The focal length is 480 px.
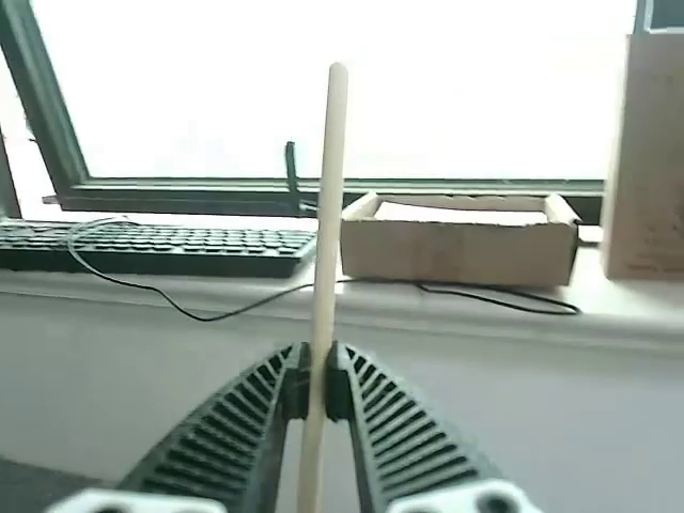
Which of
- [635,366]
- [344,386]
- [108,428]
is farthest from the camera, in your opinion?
[108,428]

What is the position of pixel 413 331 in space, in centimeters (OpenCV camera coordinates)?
(5.0, 6.4, 41.5)

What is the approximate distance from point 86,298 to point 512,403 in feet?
1.401

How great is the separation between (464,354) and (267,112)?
0.447m

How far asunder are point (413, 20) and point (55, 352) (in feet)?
1.854

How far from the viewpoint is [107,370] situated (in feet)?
1.726

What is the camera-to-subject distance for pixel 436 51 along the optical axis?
587 millimetres

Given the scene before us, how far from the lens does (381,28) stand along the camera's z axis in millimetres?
597

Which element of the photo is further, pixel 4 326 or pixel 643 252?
pixel 4 326

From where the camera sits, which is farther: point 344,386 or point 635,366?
point 635,366

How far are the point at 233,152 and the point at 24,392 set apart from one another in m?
0.407

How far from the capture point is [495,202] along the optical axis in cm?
50.5

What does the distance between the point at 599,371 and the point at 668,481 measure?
0.112m

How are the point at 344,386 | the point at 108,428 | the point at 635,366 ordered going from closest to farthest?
the point at 344,386, the point at 635,366, the point at 108,428

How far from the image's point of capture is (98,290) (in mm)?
488

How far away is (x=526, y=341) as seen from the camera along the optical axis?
0.389 metres

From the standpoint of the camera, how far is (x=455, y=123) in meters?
0.610

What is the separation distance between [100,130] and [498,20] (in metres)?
0.606

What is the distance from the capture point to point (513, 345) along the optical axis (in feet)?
1.294

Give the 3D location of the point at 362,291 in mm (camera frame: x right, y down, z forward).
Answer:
(6, 29, 402)

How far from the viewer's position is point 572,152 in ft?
1.942

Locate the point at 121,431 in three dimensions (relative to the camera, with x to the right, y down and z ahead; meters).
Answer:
(-0.263, 0.196, 0.544)

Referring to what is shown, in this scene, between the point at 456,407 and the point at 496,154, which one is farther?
the point at 496,154
